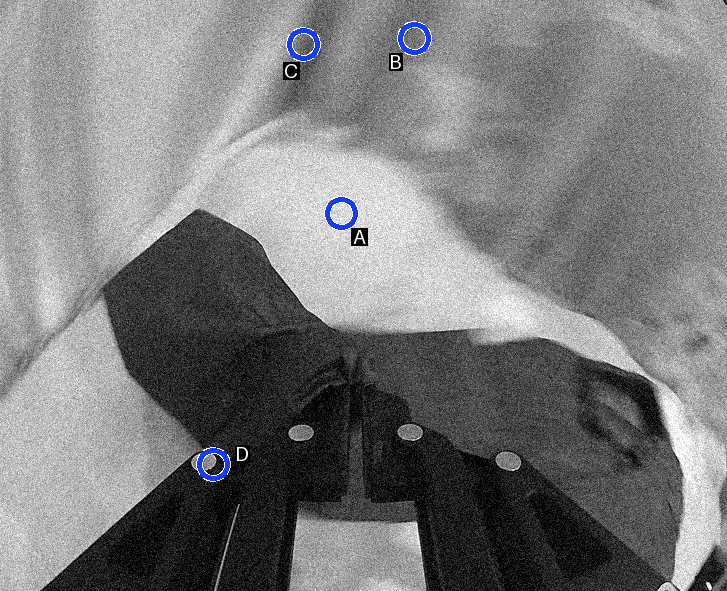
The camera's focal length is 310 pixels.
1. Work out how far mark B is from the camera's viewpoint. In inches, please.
13
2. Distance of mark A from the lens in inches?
13
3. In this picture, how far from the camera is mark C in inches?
12
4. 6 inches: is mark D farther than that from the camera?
No.
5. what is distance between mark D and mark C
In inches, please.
18
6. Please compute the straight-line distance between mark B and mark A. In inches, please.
12
